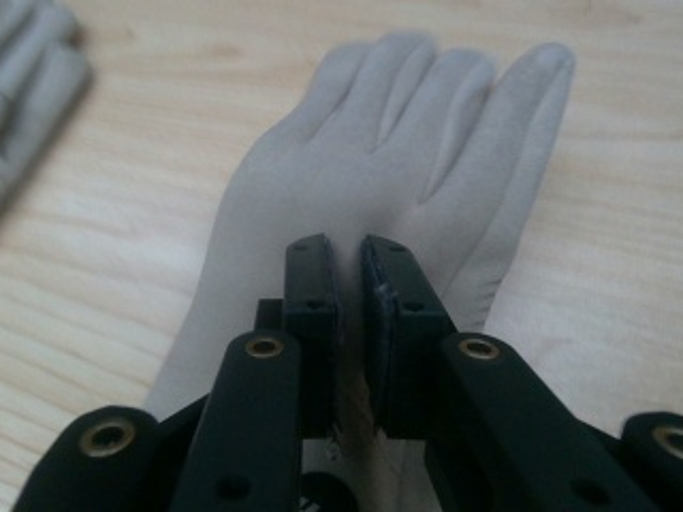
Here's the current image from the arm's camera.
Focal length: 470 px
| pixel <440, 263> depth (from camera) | 125 mm |
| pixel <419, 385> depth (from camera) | 78 mm |
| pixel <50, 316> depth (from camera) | 135 mm |
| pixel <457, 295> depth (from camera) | 125 mm |
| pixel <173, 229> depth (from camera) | 152 mm |
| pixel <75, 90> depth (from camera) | 174 mm |
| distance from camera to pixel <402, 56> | 171 mm |
